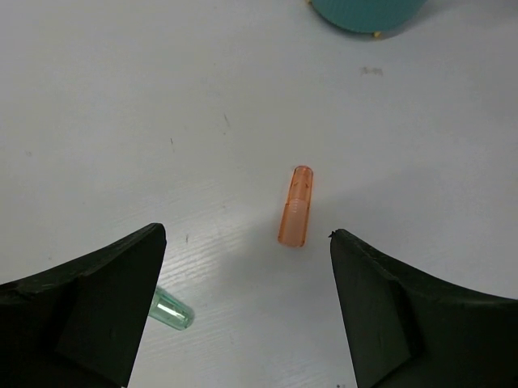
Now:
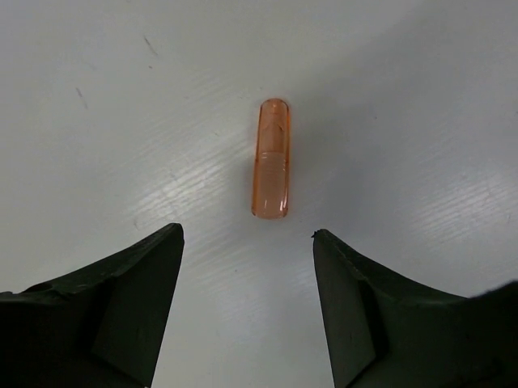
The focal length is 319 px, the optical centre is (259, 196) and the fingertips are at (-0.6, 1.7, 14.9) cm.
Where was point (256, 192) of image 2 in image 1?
[284, 225]
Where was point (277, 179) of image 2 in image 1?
[300, 217]
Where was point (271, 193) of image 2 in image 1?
[294, 226]
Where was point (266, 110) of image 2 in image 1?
[298, 171]
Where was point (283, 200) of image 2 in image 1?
[303, 233]
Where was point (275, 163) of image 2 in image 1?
[300, 206]
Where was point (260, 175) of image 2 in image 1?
[288, 212]
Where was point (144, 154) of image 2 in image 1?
[207, 188]
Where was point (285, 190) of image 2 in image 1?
[305, 227]
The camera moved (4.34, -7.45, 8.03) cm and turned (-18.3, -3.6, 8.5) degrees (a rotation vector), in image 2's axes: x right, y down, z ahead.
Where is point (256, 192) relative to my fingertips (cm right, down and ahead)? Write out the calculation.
Match in image 1: (284, 225)
Lens distortion: small
With the camera's turn undone = (284, 225) rotated by (18.3, 3.6, -8.5) degrees = (302, 116)
Disparity in y = 116 - 192 = -76 px
Pixels from centre = 116 - 196 = -80 px
Depth = (focal length * move down - pixels from centre * move ahead) / disparity = (319 * (-7.45) - (-80) * 8.03) / (-76) = (-2376.55 - (-642.4)) / (-76) = -1734.15 / (-76) = 22.8 cm
Right of the camera = (x - centre x) * depth / focal length = (256 - 259) * 22.8 / 319 = -0.2 cm
Down from the camera = (y - centre y) * depth / focal length = (192 - 196) * 22.8 / 319 = -0.3 cm
From the fingertips = (right, down, depth) - fingertips = (-0.2, -0.3, 22.8) - (-0.6, 1.7, 14.9) = (0.4, -2.0, 7.9) cm
Is that point where the fingertips would close? no
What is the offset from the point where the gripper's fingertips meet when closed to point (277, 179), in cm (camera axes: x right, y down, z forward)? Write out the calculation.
Match in image 1: (300, 217)
Lens distortion: small
With the camera's turn undone = (300, 217) rotated by (18.3, 3.6, -8.5) degrees = (317, 105)
Disparity in y = 105 - 179 = -74 px
Pixels from centre = 105 - 196 = -91 px
Depth = (focal length * move down - pixels from centre * move ahead) / disparity = (319 * (-7.45) - (-91) * 8.03) / (-74) = (-2376.55 - (-730.73)) / (-74) = -1645.82 / (-74) = 22.2 cm
Right of the camera = (x - centre x) * depth / focal length = (277 - 259) * 22.2 / 319 = 1.3 cm
Down from the camera = (y - centre y) * depth / focal length = (179 - 196) * 22.2 / 319 = -1.2 cm
From the fingertips = (right, down, depth) - fingertips = (1.3, -1.2, 22.2) - (-0.6, 1.7, 14.9) = (1.9, -2.9, 7.3) cm
Is that point where the fingertips would close? no
